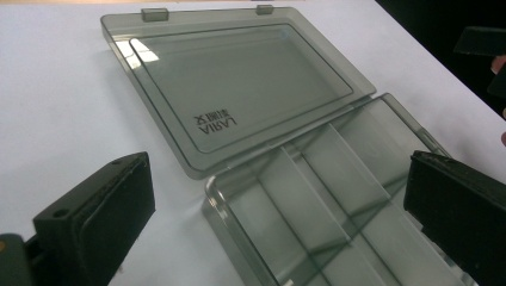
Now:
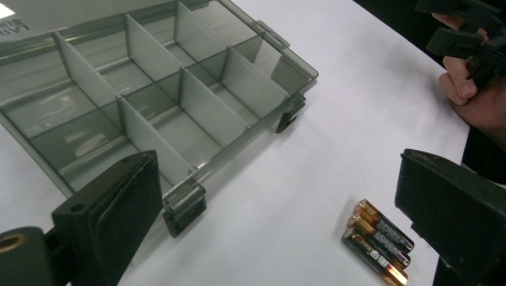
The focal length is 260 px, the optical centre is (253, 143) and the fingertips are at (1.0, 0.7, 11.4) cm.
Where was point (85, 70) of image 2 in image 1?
[301, 187]
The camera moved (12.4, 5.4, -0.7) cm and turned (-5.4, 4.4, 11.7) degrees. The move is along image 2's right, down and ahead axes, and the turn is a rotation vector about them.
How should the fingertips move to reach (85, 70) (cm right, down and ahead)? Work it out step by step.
Same point in image 1: (301, 187)
Lens distortion: small
With the camera's turn undone = (301, 187) rotated by (5.4, -4.4, -11.7) degrees = (286, 154)
Parallax in x = 286 - 85 = 201 px
Pixels from centre = 286 - 253 = 33 px
Depth = (focal length × move right - pixels from centre × move ahead) / parallax = (260 × 12.4 - 33 × (-0.7)) / 201 = (3224 - (-23.1)) / 201 = 3247.1 / 201 = 16.2 cm
Right of the camera = (x - centre x) × depth / focal length = (85 - 253) × 16.2 / 260 = -10.5 cm
Down from the camera = (y - centre y) × depth / focal length = (70 - 143) × 16.2 / 260 = -4.5 cm
Offset = (right, down, depth) - fingertips = (-10.5, -4.5, 16.2) - (1.0, 0.7, 11.4) = (-11.5, -5.2, 4.8) cm
Would closing now pinch that exact spot? no
